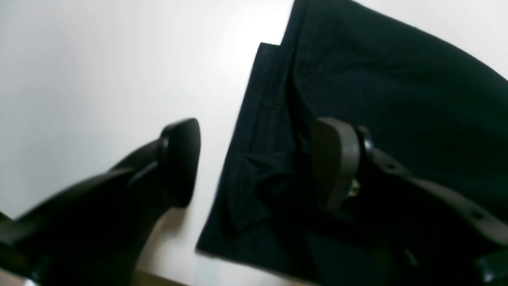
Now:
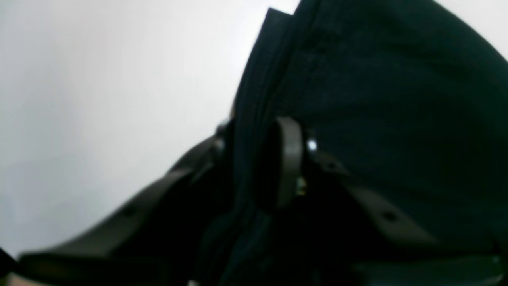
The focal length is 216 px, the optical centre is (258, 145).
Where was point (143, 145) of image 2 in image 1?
hidden
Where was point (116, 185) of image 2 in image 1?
hidden
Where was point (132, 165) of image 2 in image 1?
hidden
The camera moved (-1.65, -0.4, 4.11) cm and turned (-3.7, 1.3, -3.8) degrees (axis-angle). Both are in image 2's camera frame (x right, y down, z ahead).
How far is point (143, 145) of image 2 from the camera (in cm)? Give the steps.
Same point in image 1: hidden, so can't triangulate
Depth: about 11.5 cm
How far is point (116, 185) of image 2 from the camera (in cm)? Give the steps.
Same point in image 1: hidden, so can't triangulate
Depth: about 11.4 cm
